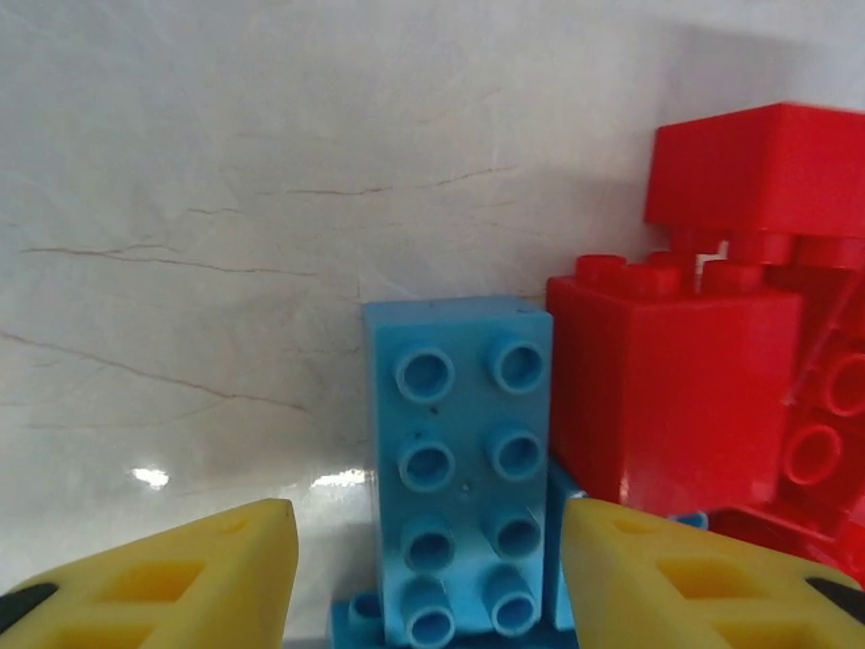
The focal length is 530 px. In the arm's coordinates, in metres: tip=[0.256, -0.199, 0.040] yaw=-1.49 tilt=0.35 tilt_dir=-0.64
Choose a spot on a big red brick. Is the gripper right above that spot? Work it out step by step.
Big red brick: pixel (676, 392)
Spot straight below the gripper: (429, 527)
Error right in the image ≈ 0.039 m
Error up in the image ≈ 0.025 m
Image right, in the arm's axes = (cos(yaw), sin(yaw)) = (cos(-1.49), sin(-1.49)) = (0.081, -0.997)
Image up, in the arm's axes = (-sin(yaw), cos(yaw)) = (0.997, 0.081)
Move = error right × image right + error up × image up = 0.039 × (0.081, -0.997) + 0.025 × (0.997, 0.081) = (0.028, -0.037) m
Goal = tip + move = (0.256, -0.199) + (0.028, -0.037) = (0.284, -0.236) m
Distance to move = √(0.028² + (-0.037)²) = 0.046 m
Lined up (within 0.02 m)? 0.046 ≥ 0.02, so no
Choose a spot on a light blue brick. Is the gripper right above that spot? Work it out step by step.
Light blue brick: pixel (460, 461)
Spot straight below the gripper: (429, 527)
Error right in the image ≈ 0.006 m
Error up in the image ≈ 0.012 m
Image right, in the arm's axes = (cos(yaw), sin(yaw)) = (cos(-1.49), sin(-1.49)) = (0.081, -0.997)
Image up, in the arm's axes = (-sin(yaw), cos(yaw)) = (0.997, 0.081)
Move = error right × image right + error up × image up = 0.006 × (0.081, -0.997) + 0.012 × (0.997, 0.081) = (0.012, -0.005) m
Goal = tip + move = (0.256, -0.199) + (0.012, -0.005) = (0.268, -0.204) m
Distance to move = √(0.012² + (-0.005)²) = 0.013 m
Lined up (within 0.02 m)? 0.013 < 0.02, so yes
